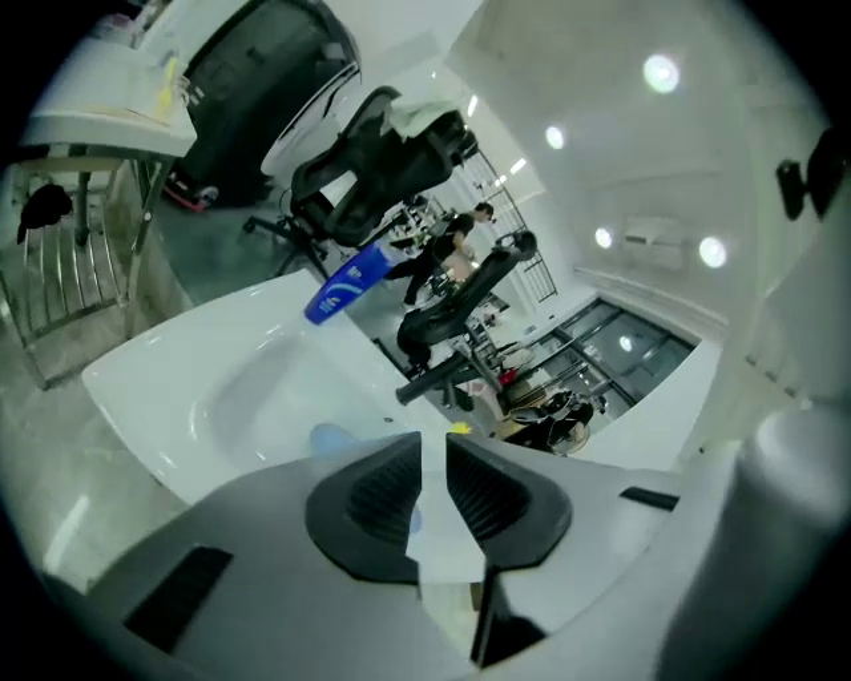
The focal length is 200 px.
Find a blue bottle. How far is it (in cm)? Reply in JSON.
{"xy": [367, 268], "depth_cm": 29.3}
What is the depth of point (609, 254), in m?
4.149
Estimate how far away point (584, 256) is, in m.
5.145
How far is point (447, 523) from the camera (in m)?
0.320
